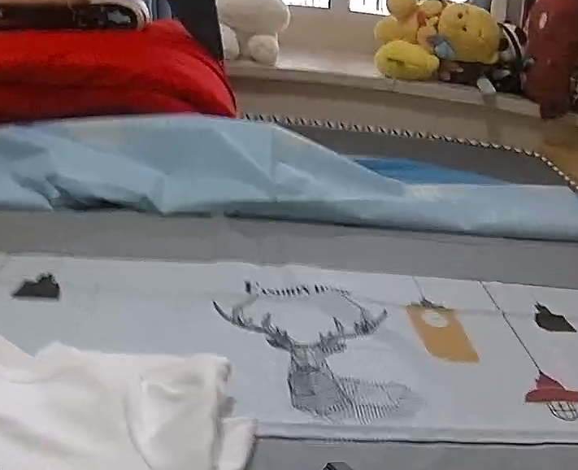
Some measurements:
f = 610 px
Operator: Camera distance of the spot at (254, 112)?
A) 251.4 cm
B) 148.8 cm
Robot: B
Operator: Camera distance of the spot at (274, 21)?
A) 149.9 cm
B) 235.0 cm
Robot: A
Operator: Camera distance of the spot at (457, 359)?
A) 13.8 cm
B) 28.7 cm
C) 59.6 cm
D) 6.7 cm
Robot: C
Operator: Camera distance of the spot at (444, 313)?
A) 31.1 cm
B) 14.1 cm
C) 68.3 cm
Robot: C
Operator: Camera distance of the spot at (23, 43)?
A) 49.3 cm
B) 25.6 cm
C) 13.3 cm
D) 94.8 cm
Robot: D
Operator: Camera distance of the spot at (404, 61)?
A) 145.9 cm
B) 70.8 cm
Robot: A
